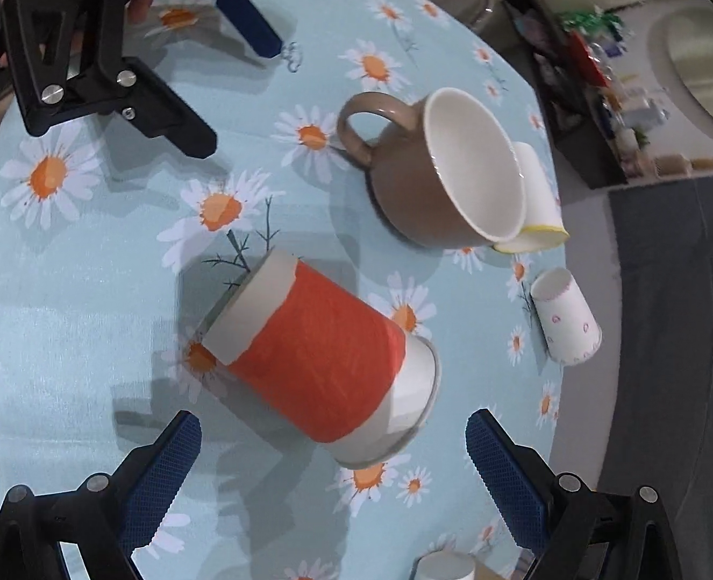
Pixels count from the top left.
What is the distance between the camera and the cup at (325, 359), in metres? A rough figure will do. 0.12 metres.
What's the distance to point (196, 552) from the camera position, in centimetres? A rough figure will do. 13 centimetres.
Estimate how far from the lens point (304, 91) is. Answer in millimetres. 189 millimetres.
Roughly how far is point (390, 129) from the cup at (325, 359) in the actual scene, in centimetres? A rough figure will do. 14 centimetres.
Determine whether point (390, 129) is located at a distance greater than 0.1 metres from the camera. Yes.
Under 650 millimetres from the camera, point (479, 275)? Yes.
